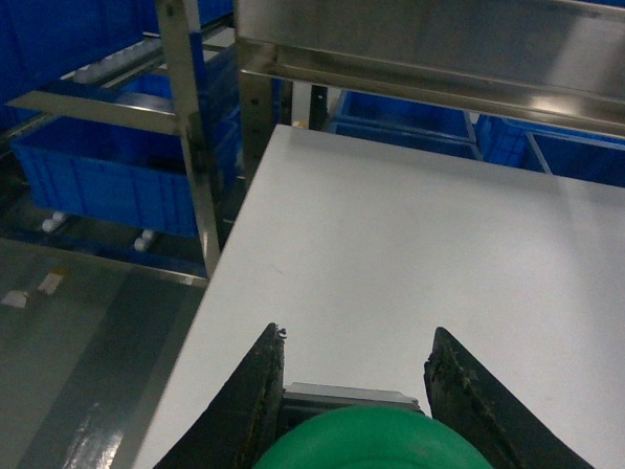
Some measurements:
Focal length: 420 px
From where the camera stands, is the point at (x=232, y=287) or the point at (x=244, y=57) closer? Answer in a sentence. Between the point at (x=232, y=287) and the point at (x=244, y=57), the one more in the foreground is the point at (x=232, y=287).
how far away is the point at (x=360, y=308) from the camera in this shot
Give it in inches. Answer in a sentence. The point at (x=360, y=308) lies at roughly 13.2 inches from the camera.
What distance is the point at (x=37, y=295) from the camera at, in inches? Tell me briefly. The scene depth at the point at (x=37, y=295) is 45.1 inches.
